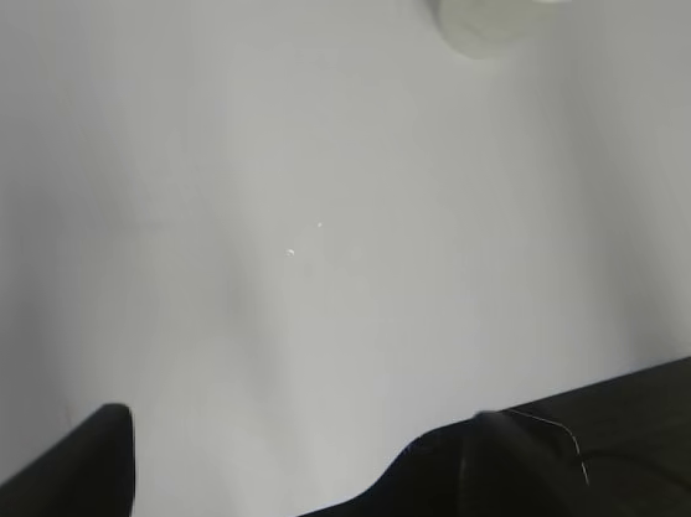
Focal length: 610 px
Q: To get my fingers lined up with the bottle, which way and how far do I move sideways? Tell me briefly.
A: Estimate: 10.2 centimeters to the right.
Q: The bottle: how far in front of the fingers, along the direction the hand points? Tell me briefly.
A: It's 28.6 centimeters.
Q: State the up/down offset of the bottle from the gripper's pointing line in the gripper's frame. Tell me briefly.
A: Offset is 8.0 centimeters up.
